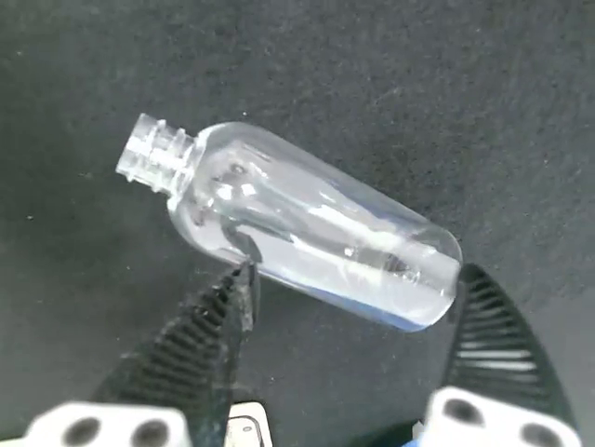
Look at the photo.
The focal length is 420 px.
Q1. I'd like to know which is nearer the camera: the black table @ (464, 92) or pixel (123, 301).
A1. The black table @ (464, 92) sits closer.

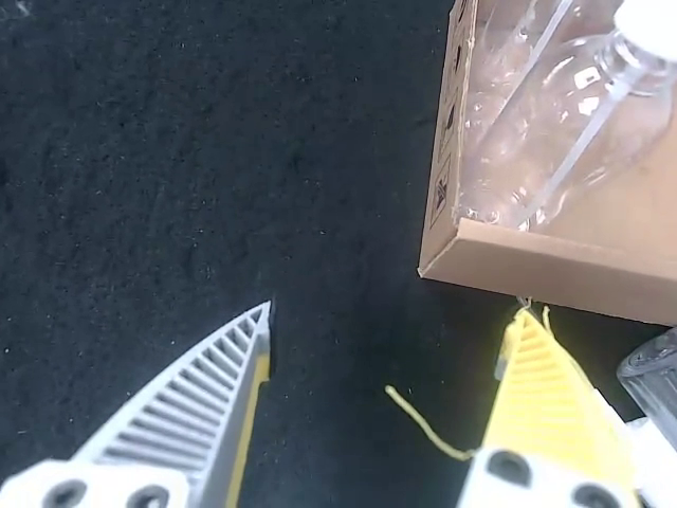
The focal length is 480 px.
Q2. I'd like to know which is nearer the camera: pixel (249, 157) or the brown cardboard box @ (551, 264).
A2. The brown cardboard box @ (551, 264) sits closer.

